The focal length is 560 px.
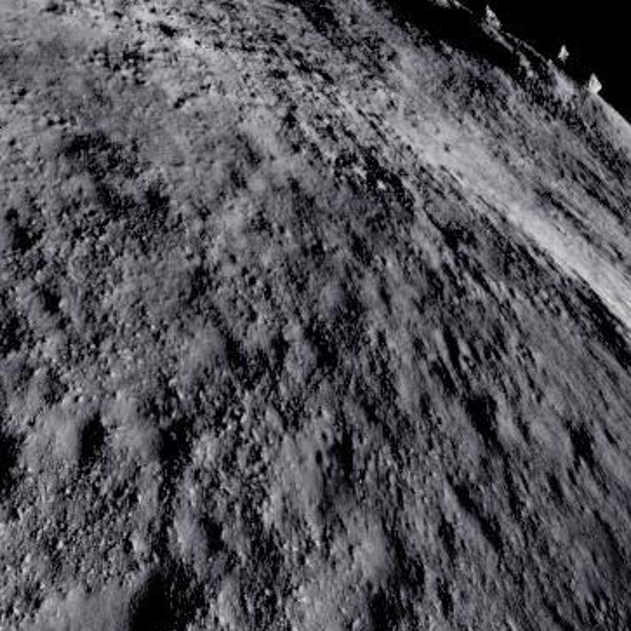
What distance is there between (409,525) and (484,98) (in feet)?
198

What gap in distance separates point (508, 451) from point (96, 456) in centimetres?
830

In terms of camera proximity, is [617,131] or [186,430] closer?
[186,430]

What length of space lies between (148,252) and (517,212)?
25.3m

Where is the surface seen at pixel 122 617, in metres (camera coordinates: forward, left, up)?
(5.82, 2.12, -3.28)

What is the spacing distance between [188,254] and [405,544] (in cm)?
633

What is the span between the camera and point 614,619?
32.6ft

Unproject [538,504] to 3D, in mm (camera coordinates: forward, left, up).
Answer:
(11034, -4068, -3545)

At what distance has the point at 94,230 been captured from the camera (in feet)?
31.3

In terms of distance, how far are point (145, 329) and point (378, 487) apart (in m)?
4.54

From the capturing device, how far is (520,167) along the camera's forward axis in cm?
4726

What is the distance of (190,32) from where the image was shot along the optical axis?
2122 cm

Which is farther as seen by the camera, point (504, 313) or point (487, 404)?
point (504, 313)

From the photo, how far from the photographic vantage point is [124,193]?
1079cm

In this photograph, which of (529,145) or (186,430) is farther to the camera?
(529,145)

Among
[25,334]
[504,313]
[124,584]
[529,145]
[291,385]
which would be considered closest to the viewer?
[124,584]

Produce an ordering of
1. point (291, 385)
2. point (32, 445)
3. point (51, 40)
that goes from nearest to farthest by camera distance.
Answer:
point (32, 445), point (291, 385), point (51, 40)

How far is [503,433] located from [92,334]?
8.52 m

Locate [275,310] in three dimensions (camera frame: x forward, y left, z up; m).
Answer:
(10.94, 0.85, 0.11)

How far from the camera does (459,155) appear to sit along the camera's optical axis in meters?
36.7

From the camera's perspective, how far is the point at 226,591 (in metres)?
6.65

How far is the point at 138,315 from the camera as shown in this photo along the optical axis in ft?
28.8

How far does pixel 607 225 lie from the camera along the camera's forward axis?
4890 cm
